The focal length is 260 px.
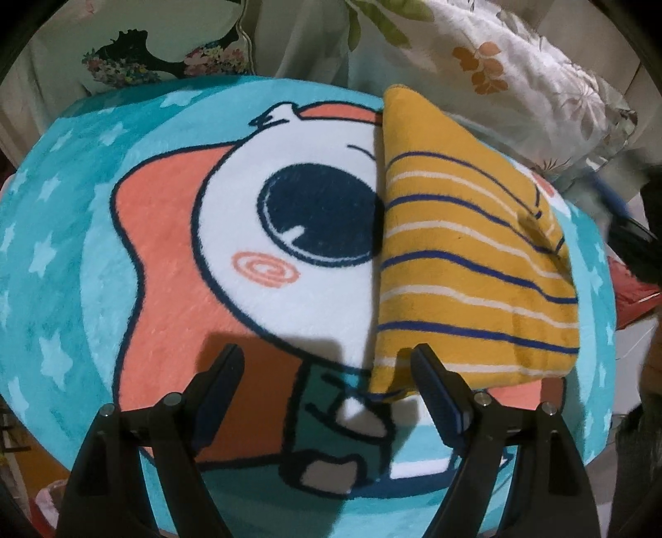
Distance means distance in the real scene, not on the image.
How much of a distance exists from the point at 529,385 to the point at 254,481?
25.0 centimetres

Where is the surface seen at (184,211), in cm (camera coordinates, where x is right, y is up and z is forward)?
(-11.3, 5.2, 17.5)

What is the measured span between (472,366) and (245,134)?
26.5 centimetres

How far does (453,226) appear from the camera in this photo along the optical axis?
0.476ft

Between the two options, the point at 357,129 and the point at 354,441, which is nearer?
the point at 354,441

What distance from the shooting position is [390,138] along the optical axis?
0.621 ft

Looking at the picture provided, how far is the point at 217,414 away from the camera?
7.5 centimetres

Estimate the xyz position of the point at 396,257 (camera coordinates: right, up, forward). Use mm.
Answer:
(42, 12, 151)

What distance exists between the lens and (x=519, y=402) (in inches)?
6.47

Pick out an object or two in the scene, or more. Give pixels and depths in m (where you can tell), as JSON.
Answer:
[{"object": "yellow striped garment", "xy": [467, 256], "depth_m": 0.141}, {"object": "cartoon blanket", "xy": [173, 256], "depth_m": 0.162}, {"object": "leaf-print pillow", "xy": [517, 83]}]

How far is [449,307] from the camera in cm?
12.8

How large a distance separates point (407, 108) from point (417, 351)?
0.221 metres

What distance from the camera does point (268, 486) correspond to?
0.118 m

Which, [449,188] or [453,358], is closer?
[453,358]

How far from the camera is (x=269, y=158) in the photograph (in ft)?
0.665

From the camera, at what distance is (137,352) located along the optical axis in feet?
0.437

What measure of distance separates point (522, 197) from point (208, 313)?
11.16 inches

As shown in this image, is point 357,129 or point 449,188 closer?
point 449,188
